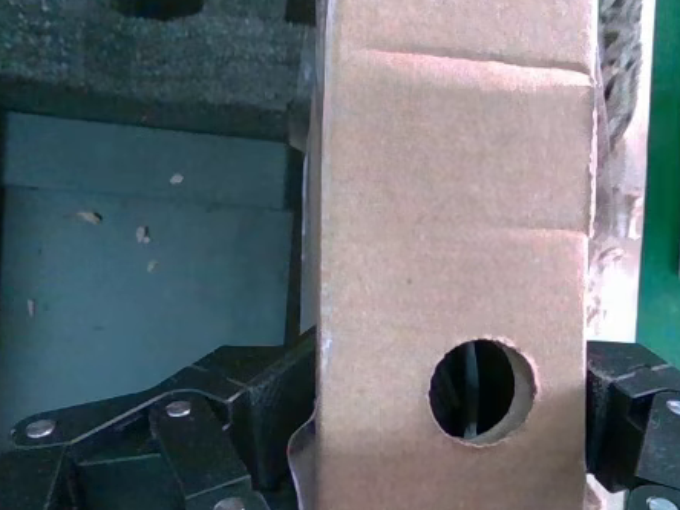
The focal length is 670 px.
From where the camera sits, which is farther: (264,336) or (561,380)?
(264,336)

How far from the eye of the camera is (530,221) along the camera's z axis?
0.407ft

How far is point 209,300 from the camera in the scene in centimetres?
38.6

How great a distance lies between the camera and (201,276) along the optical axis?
1.260ft

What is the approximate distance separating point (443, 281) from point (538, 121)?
1.39 inches

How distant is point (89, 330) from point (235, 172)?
11.8cm

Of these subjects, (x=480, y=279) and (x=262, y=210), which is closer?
(x=480, y=279)

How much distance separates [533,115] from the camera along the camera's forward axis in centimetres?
12.5

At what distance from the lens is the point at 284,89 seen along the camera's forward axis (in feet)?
1.032

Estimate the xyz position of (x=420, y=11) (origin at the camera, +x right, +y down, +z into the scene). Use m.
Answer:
(0.015, -0.045, 0.125)

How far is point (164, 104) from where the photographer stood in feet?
1.057

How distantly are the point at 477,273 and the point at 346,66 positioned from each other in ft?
0.146

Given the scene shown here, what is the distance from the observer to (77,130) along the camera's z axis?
364 millimetres

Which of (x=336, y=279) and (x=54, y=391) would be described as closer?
(x=336, y=279)

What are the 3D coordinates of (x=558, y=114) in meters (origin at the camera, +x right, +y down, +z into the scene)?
(0.042, -0.027, 0.126)

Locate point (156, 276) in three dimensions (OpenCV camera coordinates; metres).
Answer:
(-0.101, 0.012, 0.380)

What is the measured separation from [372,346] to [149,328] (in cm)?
28.4

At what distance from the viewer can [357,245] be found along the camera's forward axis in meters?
0.122

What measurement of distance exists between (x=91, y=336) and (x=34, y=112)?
11.9 cm

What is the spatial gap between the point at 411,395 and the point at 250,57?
22.8 cm

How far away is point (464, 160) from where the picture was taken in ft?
0.407
